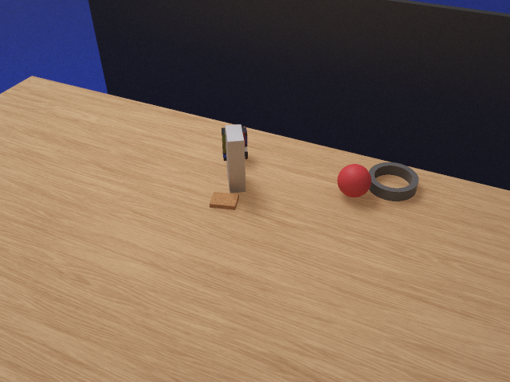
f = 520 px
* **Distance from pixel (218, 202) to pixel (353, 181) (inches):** 10
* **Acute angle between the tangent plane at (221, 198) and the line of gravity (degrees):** 90
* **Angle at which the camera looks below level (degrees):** 39
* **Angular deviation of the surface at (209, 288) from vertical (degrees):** 90
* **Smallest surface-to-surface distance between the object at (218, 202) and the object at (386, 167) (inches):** 10
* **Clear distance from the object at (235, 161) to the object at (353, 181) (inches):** 7
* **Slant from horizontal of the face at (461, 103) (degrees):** 90
